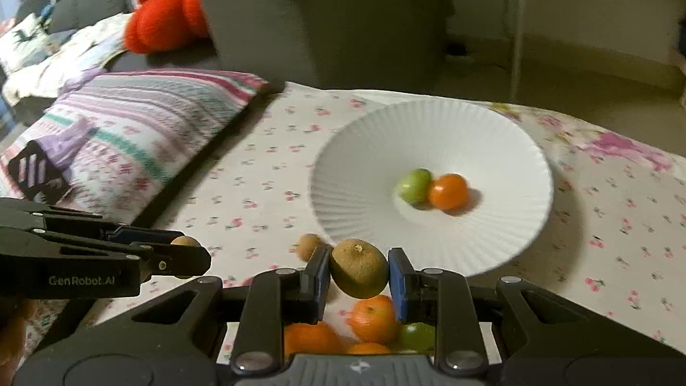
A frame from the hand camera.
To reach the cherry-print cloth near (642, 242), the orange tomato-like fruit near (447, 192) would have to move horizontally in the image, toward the right.
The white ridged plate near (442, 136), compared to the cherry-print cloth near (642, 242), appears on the left side in the image.
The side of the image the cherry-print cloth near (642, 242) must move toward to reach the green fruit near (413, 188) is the left.
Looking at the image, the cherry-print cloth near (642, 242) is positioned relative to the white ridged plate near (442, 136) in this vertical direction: down.
